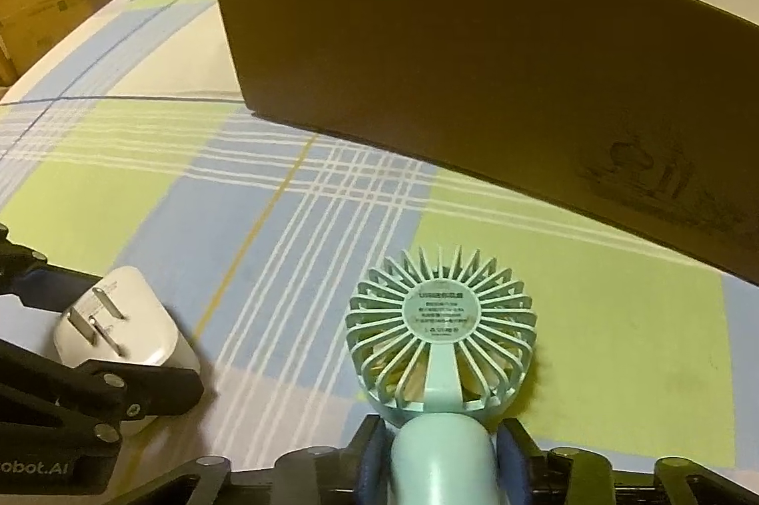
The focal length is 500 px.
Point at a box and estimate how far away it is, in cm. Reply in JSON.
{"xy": [640, 92], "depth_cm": 16.7}
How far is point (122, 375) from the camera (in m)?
0.131
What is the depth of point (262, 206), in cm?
23.4
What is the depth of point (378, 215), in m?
0.230
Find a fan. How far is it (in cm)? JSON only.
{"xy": [444, 335], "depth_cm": 13.9}
